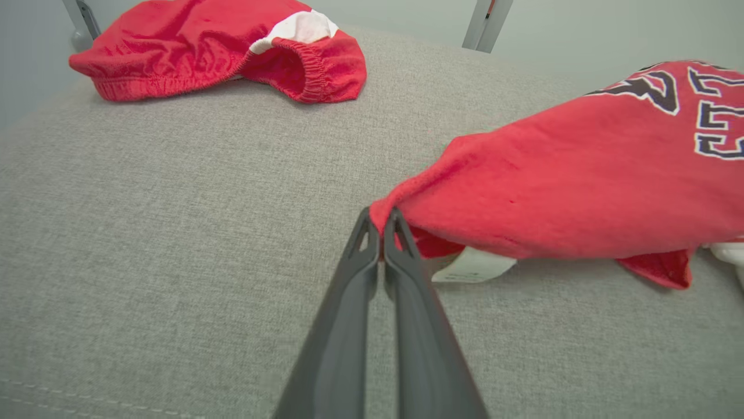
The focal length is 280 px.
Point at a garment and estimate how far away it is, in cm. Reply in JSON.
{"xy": [179, 45], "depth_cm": 22.4}
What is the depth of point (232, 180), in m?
0.17
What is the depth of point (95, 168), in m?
0.17
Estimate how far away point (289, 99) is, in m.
0.23
